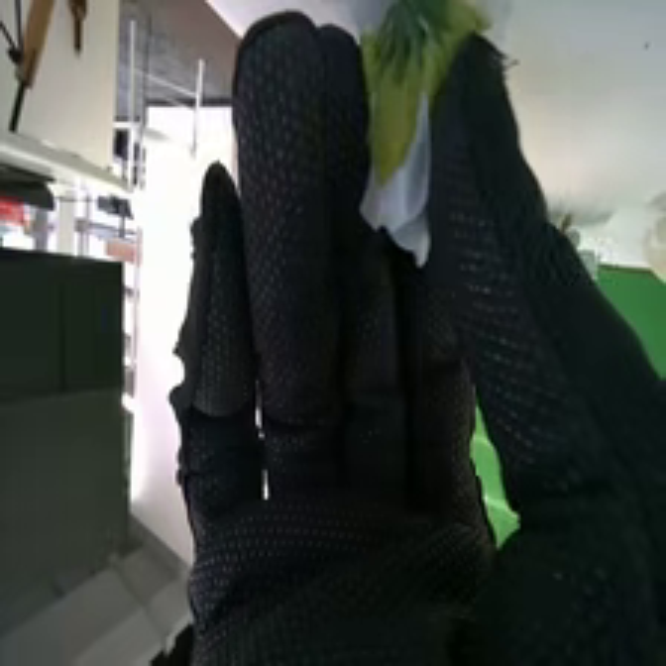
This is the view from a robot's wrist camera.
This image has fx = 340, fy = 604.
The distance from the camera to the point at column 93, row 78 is 1.76 m.
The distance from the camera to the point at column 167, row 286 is 3.22 m.
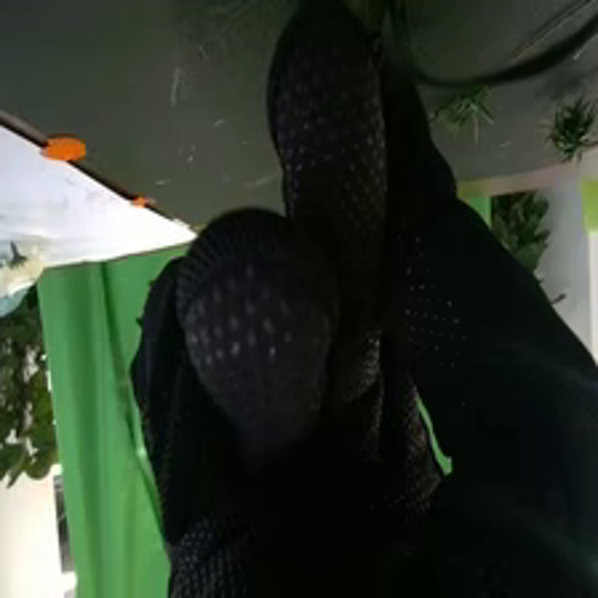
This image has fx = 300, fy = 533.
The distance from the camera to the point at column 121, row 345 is 1.30 m.
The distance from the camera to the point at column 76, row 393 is 1.27 m.
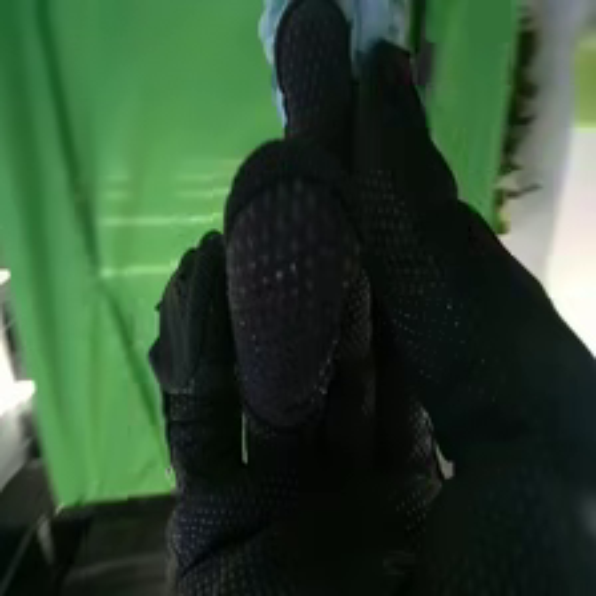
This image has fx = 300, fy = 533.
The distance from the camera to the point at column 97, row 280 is 1.13 m.
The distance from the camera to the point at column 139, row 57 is 1.02 m.
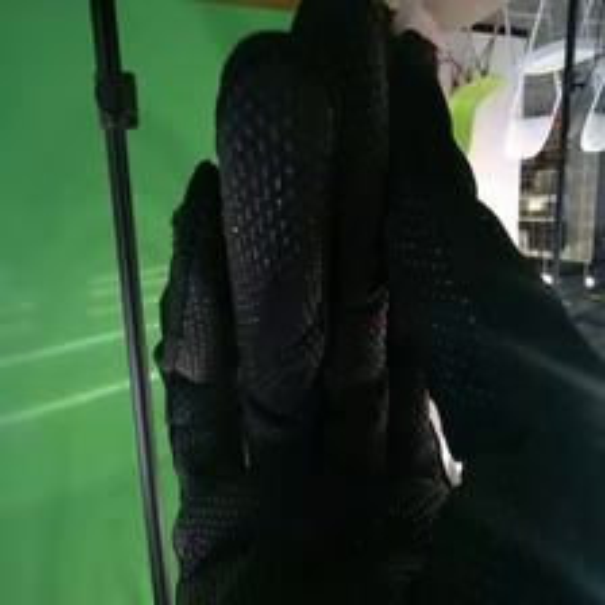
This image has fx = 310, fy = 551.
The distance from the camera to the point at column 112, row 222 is 1.02 m.
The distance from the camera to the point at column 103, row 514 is 1.11 m.
